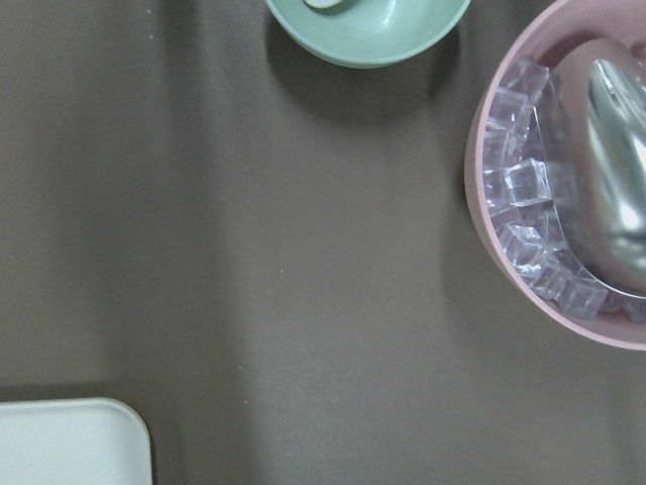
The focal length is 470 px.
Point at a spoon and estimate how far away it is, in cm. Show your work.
Location: (590, 111)
Edge pixels: (591, 40), (591, 274)
Size in pixels = 274 - 40 = 234 px
True size ≈ 13.6 cm
Depth = focal length * true size / size in pixels = 470 * 13.6 / 234 = 27.3 cm
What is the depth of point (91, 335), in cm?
32.6
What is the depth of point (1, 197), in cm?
32.0
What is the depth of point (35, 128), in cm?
31.9
